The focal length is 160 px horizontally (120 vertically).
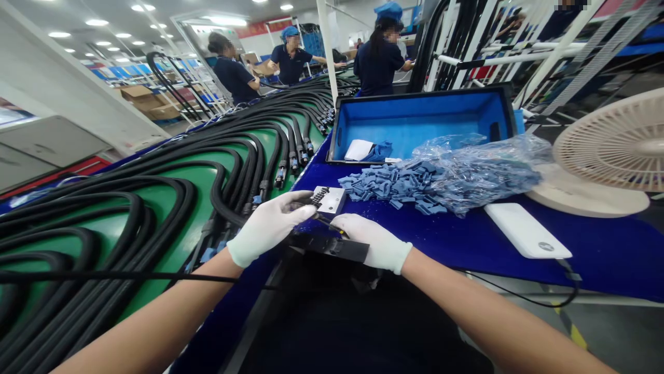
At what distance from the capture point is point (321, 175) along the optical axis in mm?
622

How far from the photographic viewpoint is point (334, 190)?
0.45m

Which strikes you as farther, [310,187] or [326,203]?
[310,187]

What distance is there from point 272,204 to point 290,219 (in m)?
0.05

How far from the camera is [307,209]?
0.28 meters

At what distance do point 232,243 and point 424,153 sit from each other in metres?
0.78

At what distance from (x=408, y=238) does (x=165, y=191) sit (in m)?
1.21

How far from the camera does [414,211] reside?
16.96 inches

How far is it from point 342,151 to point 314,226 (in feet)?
1.68

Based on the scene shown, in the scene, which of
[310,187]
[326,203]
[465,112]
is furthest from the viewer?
[465,112]

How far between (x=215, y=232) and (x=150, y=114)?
10585mm

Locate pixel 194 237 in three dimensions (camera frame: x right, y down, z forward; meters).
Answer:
(-0.479, 0.226, 0.547)

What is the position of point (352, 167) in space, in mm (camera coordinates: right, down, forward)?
(61, -96, 631)

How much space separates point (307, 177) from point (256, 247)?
42.2cm

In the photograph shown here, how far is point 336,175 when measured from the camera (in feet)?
2.01

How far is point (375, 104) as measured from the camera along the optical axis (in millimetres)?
731

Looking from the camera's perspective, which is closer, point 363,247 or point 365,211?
point 363,247

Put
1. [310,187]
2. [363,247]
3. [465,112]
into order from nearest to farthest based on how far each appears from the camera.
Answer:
[363,247] → [310,187] → [465,112]

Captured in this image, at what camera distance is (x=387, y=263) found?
0.827 feet

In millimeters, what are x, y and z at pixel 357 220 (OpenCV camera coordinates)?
(39, 83, 301)

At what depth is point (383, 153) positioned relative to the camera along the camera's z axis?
75.0 cm

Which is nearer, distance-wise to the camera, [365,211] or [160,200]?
[365,211]

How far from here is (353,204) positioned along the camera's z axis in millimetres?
477
